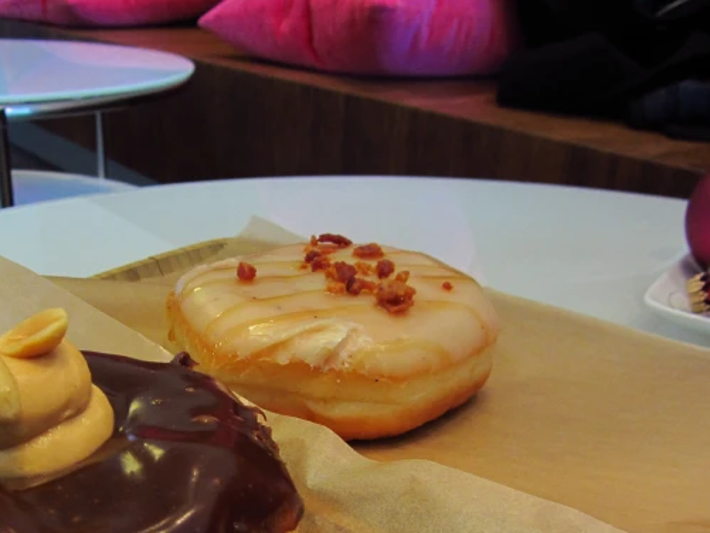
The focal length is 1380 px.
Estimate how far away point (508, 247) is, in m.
0.456
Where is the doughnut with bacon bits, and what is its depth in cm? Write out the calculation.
Pixel: (340, 333)
Edges: (167, 311), (491, 350)
Size in pixels = sqrt((491 - 167)^2 + (350 - 311)^2) = 326 px
Real size: about 8.1 cm
Distance from the camera = focal length * real size / size in pixels = 1380 * 8.1 / 326 = 34.3 cm
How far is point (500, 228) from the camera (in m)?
0.470
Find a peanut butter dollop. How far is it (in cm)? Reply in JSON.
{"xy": [16, 403], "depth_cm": 25.5}
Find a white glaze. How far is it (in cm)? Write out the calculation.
Pixel: (337, 318)
Edges: (179, 301), (496, 326)
Size in pixels = sqrt((496 - 179)^2 + (326 - 301)^2) = 318 px
Real size: about 8.0 cm
Distance from the camera = focal length * real size / size in pixels = 1380 * 8.0 / 318 = 34.7 cm
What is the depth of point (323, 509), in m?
0.299
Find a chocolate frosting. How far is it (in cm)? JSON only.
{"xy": [37, 528], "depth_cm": 25.1}
